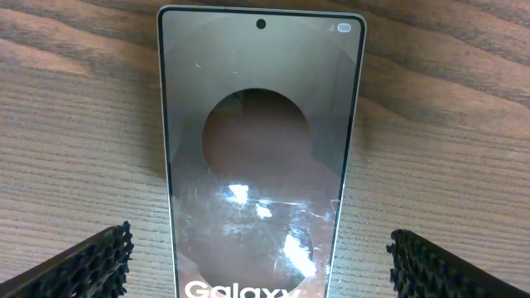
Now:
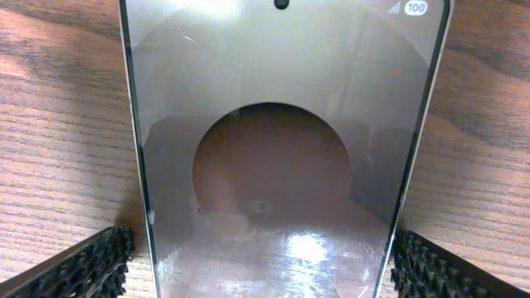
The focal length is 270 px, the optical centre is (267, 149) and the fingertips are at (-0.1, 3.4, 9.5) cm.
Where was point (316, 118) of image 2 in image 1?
[287, 100]
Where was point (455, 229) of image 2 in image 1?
[393, 185]
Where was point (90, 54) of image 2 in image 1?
[133, 58]
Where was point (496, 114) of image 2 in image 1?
[410, 99]
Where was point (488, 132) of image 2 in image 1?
[406, 112]
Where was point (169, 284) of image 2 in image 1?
[182, 228]
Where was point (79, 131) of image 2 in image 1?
[120, 113]
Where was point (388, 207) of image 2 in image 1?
[338, 162]
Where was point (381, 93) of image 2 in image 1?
[330, 84]
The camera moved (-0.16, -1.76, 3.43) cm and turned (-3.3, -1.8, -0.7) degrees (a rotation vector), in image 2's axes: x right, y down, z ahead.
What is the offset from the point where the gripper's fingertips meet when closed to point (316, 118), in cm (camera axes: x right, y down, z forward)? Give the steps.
Match in image 1: (287, 100)
Lens distortion: small
Corrected for the turn = (287, 100) rotated by (3.3, 1.8, 0.7) degrees = (297, 84)
Disparity in y = 84 - 118 = -34 px
Pixels from centre = 84 - 149 = -65 px
Depth = (focal length * move down - pixels from centre * move ahead) / disparity = (270 * (-1.76) - (-65) * 3.43) / (-34) = (-475.2 - (-222.95)) / (-34) = -252.25 / (-34) = 7.4 cm
Right of the camera = (x - centre x) * depth / focal length = (316 - 267) * 7.4 / 270 = 1.3 cm
Down from the camera = (y - centre y) * depth / focal length = (118 - 149) * 7.4 / 270 = -0.8 cm
From the fingertips = (right, down, depth) - fingertips = (1.3, -0.8, 7.4) - (-0.1, 3.4, 9.5) = (1.4, -4.2, -2.1) cm
Between the fingers? no
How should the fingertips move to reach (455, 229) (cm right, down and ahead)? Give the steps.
Match in image 1: (393, 185)
Lens distortion: small
Corrected for the turn = (393, 185) rotated by (3.3, 1.8, 0.7) degrees = (402, 171)
Disparity in y = 171 - 229 = -58 px
Pixels from centre = 171 - 149 = 22 px
Depth = (focal length * move down - pixels from centre * move ahead) / disparity = (270 * (-1.76) - 22 * 3.43) / (-58) = (-475.2 - 75.46) / (-58) = -550.66 / (-58) = 9.5 cm
Right of the camera = (x - centre x) * depth / focal length = (455 - 267) * 9.5 / 270 = 6.6 cm
Down from the camera = (y - centre y) * depth / focal length = (229 - 149) * 9.5 / 270 = 2.8 cm
From the fingertips = (right, down, depth) - fingertips = (6.6, 2.8, 9.5) - (-0.1, 3.4, 9.5) = (6.7, -0.6, 0.0) cm
Between the fingers? no
